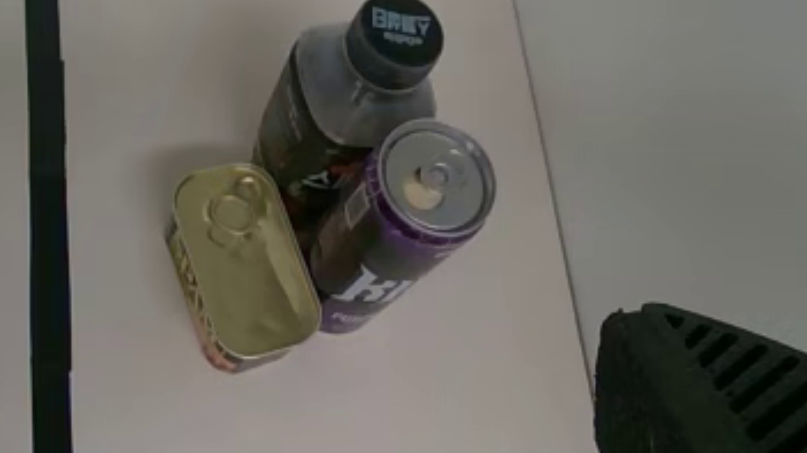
Measured side to side, is the can near 424,194 larger than 30 mm? Yes or no?
Yes.
Tell me the distance from the viewpoint to the bottle near 350,81.
It's 402 mm away.
Find the depth of the can near 424,194.
Close to 381 mm.
